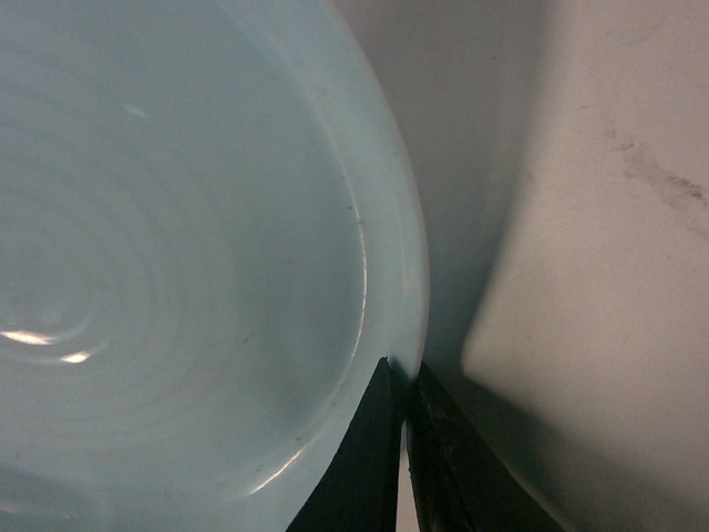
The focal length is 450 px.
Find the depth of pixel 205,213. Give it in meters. about 0.092 m
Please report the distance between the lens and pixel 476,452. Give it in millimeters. about 70 mm
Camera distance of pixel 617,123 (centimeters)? about 7.4 cm
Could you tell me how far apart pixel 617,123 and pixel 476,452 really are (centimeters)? about 5.9 cm
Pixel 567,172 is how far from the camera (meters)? about 0.079 m
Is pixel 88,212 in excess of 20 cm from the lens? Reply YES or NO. NO
